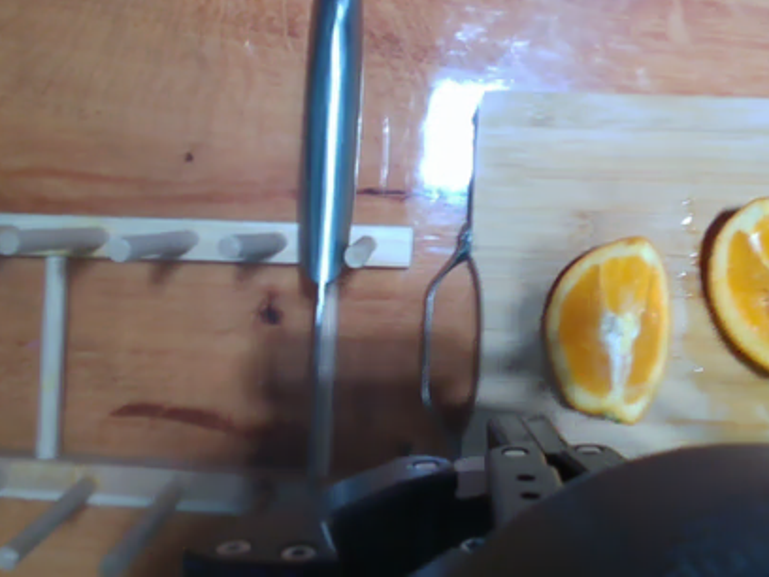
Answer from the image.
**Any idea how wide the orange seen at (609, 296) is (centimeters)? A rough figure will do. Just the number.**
5

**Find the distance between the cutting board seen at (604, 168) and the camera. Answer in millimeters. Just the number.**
395

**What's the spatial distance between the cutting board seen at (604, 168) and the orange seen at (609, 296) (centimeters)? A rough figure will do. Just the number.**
7

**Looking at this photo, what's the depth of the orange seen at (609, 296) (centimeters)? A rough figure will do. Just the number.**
36

